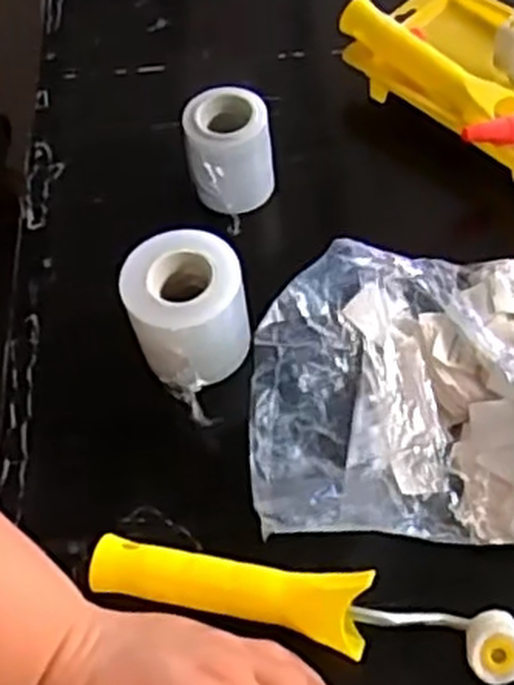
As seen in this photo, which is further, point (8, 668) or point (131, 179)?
point (131, 179)

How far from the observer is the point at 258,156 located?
0.531 meters

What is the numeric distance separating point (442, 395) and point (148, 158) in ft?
0.874

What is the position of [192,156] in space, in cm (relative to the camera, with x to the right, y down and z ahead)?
(-3.9, -11.3, 52.9)

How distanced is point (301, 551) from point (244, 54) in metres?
0.387

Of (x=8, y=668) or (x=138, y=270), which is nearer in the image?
(x=8, y=668)

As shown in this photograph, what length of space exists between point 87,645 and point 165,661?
0.035 m

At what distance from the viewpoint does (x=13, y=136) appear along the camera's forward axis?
5.173ft

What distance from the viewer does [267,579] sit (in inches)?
16.61

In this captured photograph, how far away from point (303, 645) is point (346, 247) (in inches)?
8.11

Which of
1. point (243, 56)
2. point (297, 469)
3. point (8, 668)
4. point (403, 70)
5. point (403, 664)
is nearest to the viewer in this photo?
point (8, 668)

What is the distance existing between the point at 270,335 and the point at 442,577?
0.154 m

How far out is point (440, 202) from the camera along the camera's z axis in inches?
25.10

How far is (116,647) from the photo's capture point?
1.270ft

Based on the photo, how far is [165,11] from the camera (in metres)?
0.682

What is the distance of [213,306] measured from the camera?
0.452 m

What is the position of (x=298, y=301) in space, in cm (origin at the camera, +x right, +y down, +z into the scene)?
(2.3, -2.3, 48.6)

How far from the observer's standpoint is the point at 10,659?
36.7 centimetres

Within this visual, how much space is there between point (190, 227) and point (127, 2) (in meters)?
0.304

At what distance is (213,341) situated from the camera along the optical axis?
470 millimetres

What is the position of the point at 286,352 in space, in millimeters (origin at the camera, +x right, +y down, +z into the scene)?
(16, 5, 483)

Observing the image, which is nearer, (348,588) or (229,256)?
(348,588)

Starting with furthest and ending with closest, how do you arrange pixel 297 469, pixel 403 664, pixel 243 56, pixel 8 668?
pixel 243 56 > pixel 297 469 > pixel 403 664 > pixel 8 668
